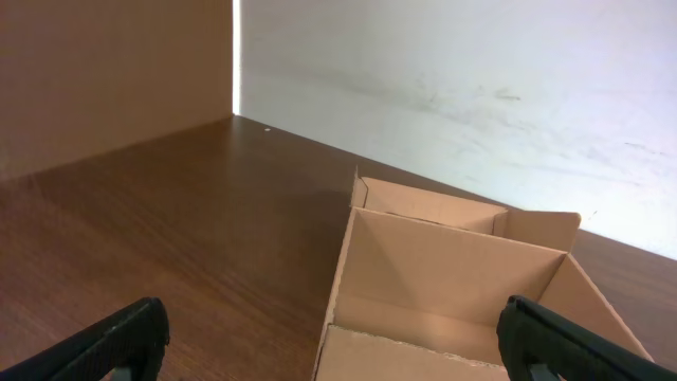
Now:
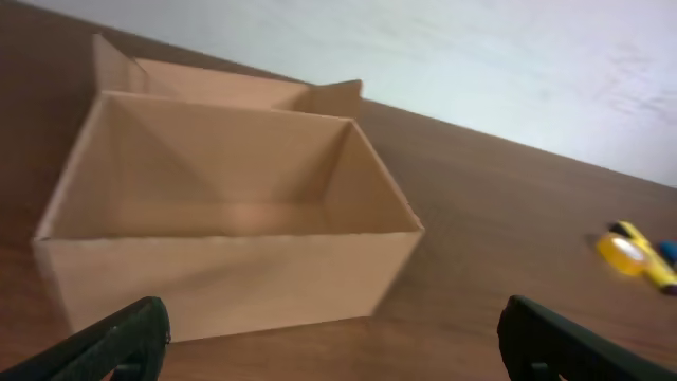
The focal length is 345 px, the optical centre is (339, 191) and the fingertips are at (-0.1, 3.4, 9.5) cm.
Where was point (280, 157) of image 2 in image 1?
[485, 278]
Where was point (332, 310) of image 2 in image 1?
out of view
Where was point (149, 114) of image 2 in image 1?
[381, 228]
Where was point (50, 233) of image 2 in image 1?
[332, 319]
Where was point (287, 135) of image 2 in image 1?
[495, 259]
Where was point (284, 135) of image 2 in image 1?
[492, 258]
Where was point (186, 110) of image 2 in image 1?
[412, 228]
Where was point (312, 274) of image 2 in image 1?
out of view
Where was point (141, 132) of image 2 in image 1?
[371, 240]
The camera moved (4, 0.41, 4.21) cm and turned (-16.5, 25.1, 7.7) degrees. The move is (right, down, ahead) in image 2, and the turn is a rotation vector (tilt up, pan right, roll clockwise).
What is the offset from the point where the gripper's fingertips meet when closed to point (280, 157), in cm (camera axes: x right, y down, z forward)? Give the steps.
Same point in image 1: (485, 278)
Lens distortion: small
With the camera's turn undone = (485, 278) rotated by (16.5, -25.1, -7.7) degrees = (327, 164)
Disparity in x = 327 - 280 = 47 px
Pixels from centre = 327 - 339 = -12 px
Depth = (focal length * move right - pixels from centre * move ahead) / disparity = (345 * 4 - (-12) * 4.21) / 47 = (1380 - (-50.52)) / 47 = 1430.52 / 47 = 30.4 cm
Right of the camera = (x - centre x) * depth / focal length = (280 - 339) * 30.4 / 345 = -5.2 cm
Down from the camera = (y - centre y) * depth / focal length = (157 - 191) * 30.4 / 345 = -3.0 cm
Offset = (right, down, depth) - fingertips = (-5.2, -3.0, 30.4) - (-0.1, 3.4, 9.5) = (-5.1, -6.4, 20.9) cm
Is that point where the fingertips would close? no
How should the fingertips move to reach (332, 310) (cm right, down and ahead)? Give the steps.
Same point in image 1: out of view, so can't triangulate
Depth ~ 25.1 cm
Right of the camera = (x - centre x) * depth / focal length = (332 - 339) * 25.1 / 345 = -0.5 cm
Down from the camera = (y - centre y) * depth / focal length = (310 - 191) * 25.1 / 345 = 8.7 cm
Offset = (right, down, depth) - fingertips = (-0.5, 8.7, 25.1) - (-0.1, 3.4, 9.5) = (-0.4, 5.3, 15.6) cm
Is that point where the fingertips would close? no
